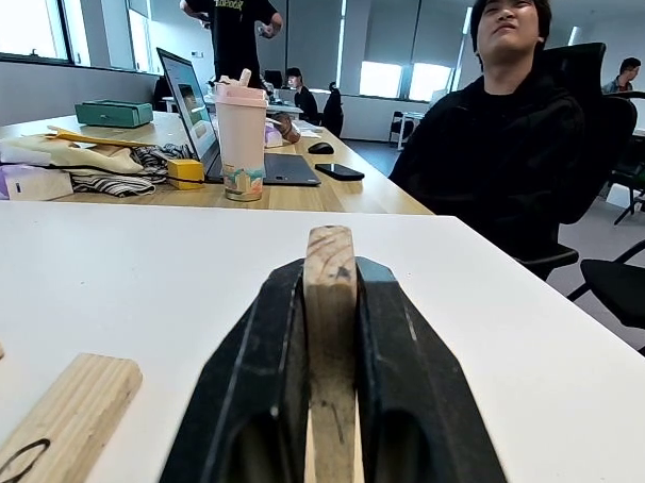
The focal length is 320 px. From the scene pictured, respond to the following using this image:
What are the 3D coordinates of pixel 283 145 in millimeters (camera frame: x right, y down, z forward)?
(-129, -320, 1096)

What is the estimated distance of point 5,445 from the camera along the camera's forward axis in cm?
13.2

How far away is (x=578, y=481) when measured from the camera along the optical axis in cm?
14.6

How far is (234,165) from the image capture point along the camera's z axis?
20.85 inches

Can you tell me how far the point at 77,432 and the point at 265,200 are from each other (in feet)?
1.406

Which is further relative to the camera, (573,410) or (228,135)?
(228,135)

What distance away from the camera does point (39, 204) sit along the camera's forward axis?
38.1 cm

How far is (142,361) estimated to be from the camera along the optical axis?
0.620 ft

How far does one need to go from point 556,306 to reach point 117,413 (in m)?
0.339

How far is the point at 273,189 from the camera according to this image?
594 mm

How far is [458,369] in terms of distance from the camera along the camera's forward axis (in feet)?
0.193

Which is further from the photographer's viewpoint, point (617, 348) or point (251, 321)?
point (617, 348)

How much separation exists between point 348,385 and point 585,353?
0.245 meters

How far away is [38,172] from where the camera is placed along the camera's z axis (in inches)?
17.77

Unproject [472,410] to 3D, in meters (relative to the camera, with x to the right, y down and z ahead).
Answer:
(0.025, 0.029, 0.053)

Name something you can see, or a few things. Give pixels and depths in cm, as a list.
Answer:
- crossbar (330, 322): 7.4 cm

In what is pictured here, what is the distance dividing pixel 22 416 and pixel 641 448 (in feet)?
1.045
